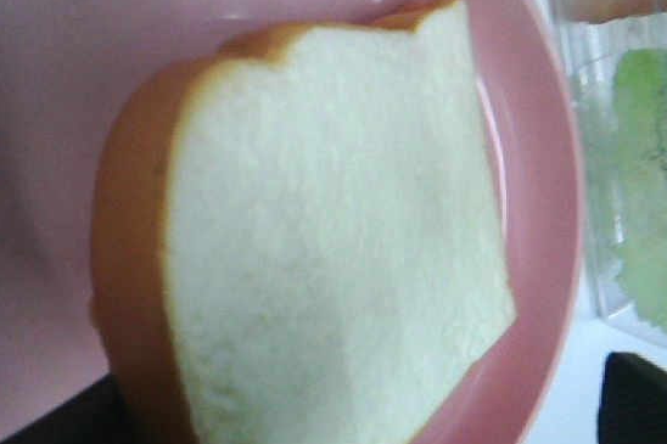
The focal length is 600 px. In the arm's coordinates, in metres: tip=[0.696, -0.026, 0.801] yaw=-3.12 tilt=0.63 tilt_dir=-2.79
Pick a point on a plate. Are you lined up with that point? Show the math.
Plate: pixel (80, 39)
Spot straight below the gripper: (253, 319)
Error right in the image: about -0.039 m
Error up in the image: about 0.072 m
Image right, in the arm's axes = (cos(yaw), sin(yaw)) = (cos(-3.12), sin(-3.12)) = (-1.000, -0.022)
Image up, in the arm's axes = (-sin(yaw), cos(yaw)) = (0.022, -1.000)
Move = error right * image right + error up * image up = -0.039 * (-1.000, -0.022) + 0.072 * (0.022, -1.000) = (0.041, -0.071) m
Target = tip + move = (0.696, -0.026) + (0.041, -0.071) = (0.737, -0.097) m
Distance to move = sqrt(0.041^2 + (-0.071)^2) = 0.082 m
Lined up (within 0.02 m)? 0.082 >= 0.02, so no
